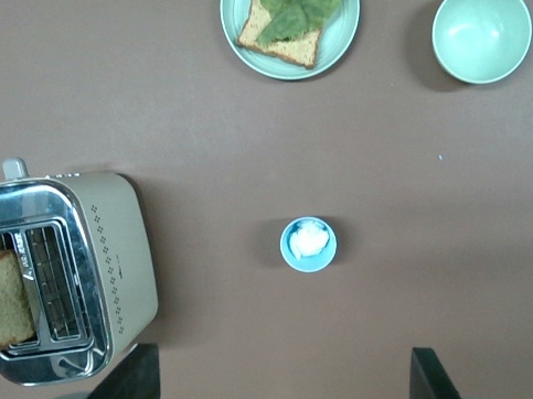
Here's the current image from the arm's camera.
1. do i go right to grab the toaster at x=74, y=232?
No.
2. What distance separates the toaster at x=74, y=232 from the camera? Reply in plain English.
From the viewpoint of this photo, the toaster at x=74, y=232 is 496 millimetres away.
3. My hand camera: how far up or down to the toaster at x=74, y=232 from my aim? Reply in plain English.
Aligning the fingers with the toaster at x=74, y=232, as seen in the wrist camera, takes a vertical move of 7 millimetres up.
